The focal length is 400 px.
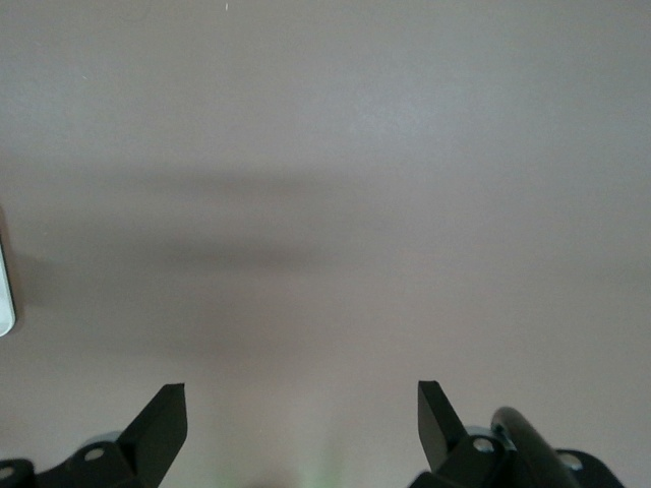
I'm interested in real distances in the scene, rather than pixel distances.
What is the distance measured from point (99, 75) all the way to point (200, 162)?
0.545 feet

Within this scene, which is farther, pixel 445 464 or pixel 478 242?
pixel 478 242

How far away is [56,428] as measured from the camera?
0.645 metres

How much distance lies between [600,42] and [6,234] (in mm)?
837

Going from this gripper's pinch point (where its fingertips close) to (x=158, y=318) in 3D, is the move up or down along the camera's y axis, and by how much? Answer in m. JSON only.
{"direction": "down", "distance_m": 0.051}

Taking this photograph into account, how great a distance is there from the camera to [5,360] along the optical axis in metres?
0.613

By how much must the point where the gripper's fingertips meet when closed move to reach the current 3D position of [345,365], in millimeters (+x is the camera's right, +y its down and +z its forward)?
(37, 125, 442)

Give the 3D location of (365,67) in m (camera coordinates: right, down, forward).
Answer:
(0.048, -0.226, 0.497)

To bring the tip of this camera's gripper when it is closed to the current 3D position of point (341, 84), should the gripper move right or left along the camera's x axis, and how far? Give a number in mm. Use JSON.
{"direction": "right", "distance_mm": 28}

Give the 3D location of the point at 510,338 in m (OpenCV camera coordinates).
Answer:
(0.274, 0.139, 0.589)

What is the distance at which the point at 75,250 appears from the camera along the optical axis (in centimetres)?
56.5

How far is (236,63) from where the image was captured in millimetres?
498

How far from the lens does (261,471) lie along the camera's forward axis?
66.1cm

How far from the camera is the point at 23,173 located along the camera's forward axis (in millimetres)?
537

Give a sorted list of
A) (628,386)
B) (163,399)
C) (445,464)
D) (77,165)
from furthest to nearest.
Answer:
1. (628,386)
2. (77,165)
3. (163,399)
4. (445,464)

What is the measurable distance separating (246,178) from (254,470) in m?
0.488

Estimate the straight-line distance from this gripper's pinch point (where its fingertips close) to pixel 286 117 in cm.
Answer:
42.0

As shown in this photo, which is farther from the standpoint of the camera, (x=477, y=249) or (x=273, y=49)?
(x=477, y=249)

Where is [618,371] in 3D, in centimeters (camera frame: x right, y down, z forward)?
(44.8, 19.4, 60.1)

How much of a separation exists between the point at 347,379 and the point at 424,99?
42.3 cm

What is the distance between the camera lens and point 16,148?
52.9 centimetres

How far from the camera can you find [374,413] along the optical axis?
0.627m

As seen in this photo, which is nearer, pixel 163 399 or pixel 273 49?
pixel 163 399

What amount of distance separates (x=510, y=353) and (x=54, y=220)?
697 mm

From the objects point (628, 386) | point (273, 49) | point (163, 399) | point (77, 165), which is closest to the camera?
point (163, 399)

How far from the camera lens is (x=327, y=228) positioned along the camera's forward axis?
551 mm

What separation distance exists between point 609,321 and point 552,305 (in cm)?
9.2
